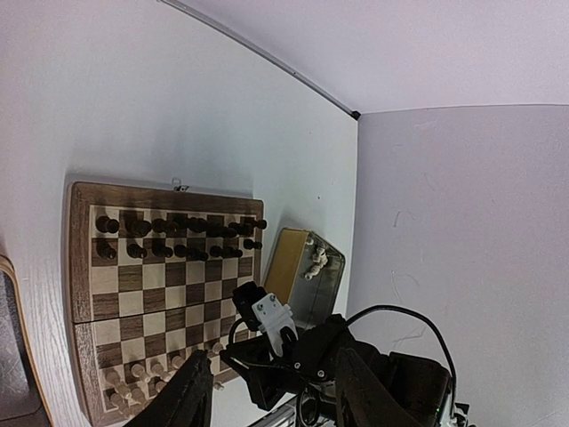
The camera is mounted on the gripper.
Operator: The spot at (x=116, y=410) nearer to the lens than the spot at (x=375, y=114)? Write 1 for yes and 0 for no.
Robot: 1
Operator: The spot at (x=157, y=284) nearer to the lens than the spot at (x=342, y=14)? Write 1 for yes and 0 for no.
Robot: 1
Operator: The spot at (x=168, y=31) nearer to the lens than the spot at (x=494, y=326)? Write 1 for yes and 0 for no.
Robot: 1
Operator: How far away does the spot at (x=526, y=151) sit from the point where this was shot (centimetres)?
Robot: 56.5
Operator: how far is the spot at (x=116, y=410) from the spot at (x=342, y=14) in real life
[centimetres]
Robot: 62.5
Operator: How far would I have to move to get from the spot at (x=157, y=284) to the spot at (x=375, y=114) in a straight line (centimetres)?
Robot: 74.1
